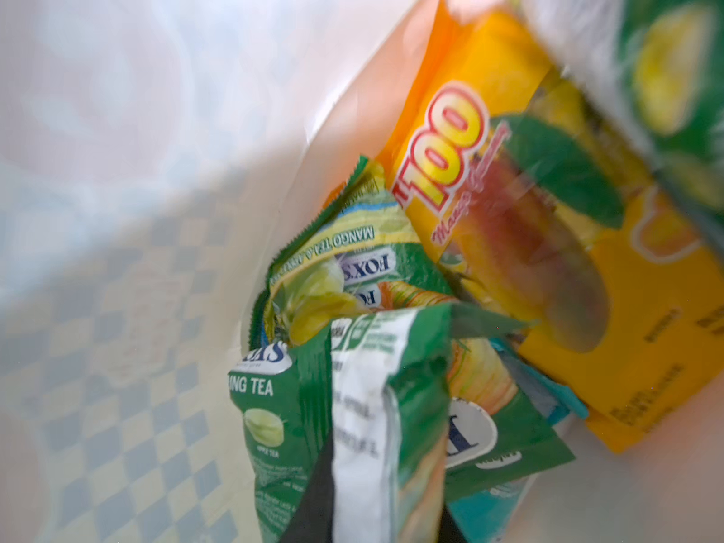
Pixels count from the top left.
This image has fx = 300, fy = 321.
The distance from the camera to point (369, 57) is 14 centimeters.
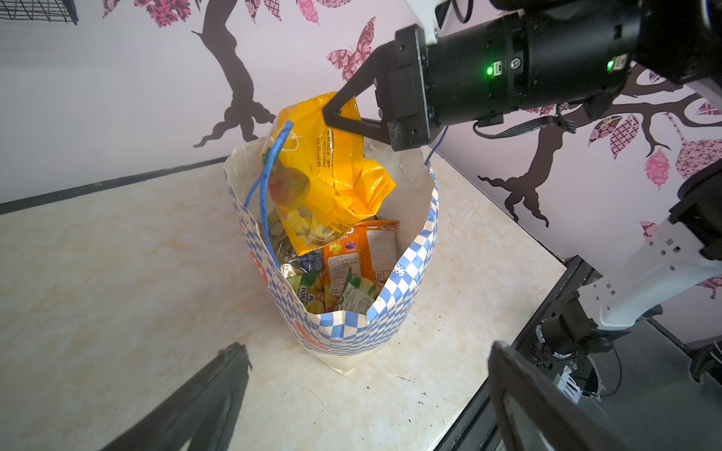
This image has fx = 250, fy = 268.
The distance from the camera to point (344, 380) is 41 centimeters.
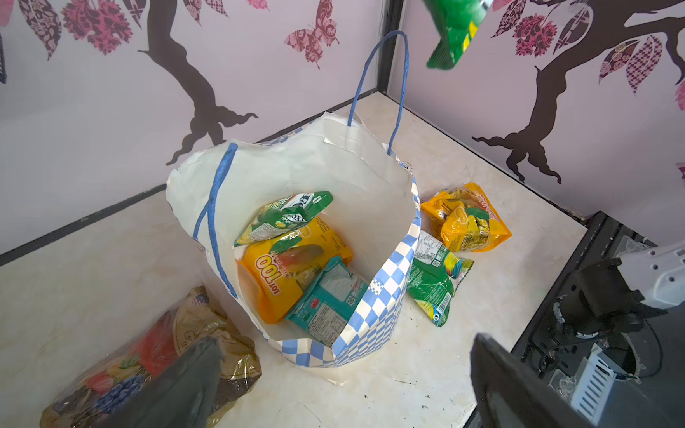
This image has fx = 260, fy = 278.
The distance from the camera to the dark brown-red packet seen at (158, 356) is 36 centimeters.
